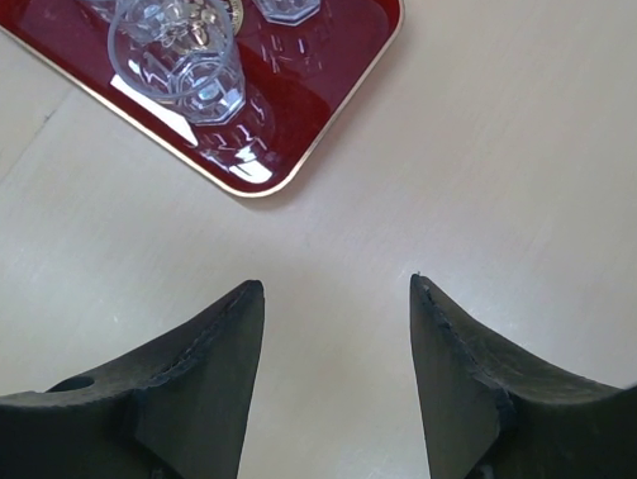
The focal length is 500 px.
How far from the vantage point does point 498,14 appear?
31.9cm

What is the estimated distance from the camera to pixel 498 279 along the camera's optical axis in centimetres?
30.3

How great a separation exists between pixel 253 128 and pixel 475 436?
276mm

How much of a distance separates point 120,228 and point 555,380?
0.975ft

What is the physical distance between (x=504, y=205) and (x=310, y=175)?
0.405 feet

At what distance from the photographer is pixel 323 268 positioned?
31.1 cm

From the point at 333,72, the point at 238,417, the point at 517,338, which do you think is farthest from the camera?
the point at 333,72

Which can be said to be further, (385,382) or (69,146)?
(69,146)

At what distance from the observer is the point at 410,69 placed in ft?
1.047

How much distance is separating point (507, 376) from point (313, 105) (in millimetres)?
268

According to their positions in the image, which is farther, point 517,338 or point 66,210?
point 66,210

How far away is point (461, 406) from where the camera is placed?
0.077 m

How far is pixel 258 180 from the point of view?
0.314 m

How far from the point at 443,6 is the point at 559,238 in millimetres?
169

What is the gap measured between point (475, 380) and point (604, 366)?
273mm

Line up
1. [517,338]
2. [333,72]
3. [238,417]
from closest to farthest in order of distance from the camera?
1. [238,417]
2. [517,338]
3. [333,72]

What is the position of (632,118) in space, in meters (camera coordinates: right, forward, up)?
(0.203, 0.306, 0.078)

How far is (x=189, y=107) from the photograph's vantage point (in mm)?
302

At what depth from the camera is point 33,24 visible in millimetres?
336

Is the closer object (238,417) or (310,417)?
(238,417)

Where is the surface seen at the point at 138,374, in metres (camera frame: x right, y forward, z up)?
(-0.029, 0.082, -0.021)

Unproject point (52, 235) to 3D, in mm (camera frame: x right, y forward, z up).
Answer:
(-167, 324, 3)

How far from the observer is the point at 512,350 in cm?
8.8
